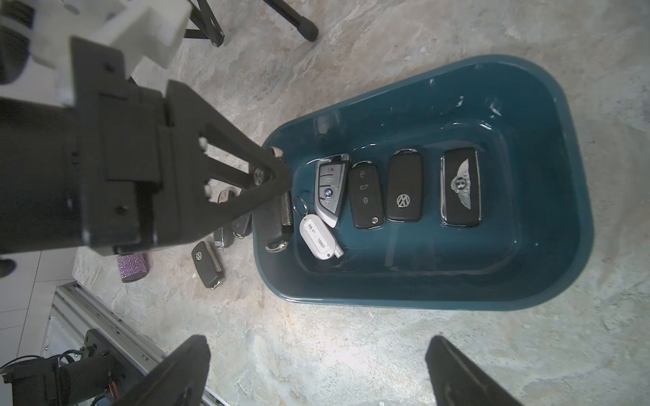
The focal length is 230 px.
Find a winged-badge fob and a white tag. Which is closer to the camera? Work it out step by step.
Winged-badge fob: at (460, 186), depth: about 19.8 cm
White tag: at (318, 237), depth: about 26.1 cm
Comparison: 19.8 < 26.1
Closer: winged-badge fob
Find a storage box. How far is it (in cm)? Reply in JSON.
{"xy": [580, 211], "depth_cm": 13.0}
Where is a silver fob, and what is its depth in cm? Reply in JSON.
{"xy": [330, 189], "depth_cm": 25.9}
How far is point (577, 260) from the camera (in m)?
0.129
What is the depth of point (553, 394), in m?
0.175
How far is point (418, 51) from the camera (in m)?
0.249
